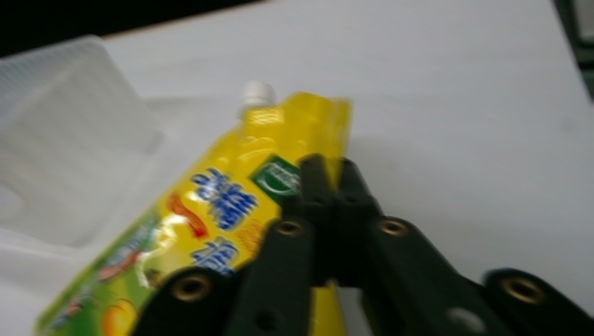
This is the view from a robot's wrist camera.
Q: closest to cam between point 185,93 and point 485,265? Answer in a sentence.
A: That would be point 485,265.
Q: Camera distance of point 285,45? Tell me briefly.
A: About 320 mm.
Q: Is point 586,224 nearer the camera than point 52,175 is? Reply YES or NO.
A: YES
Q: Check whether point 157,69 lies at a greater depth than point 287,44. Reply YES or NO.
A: YES
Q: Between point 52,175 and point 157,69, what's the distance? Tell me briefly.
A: Approximately 232 mm.
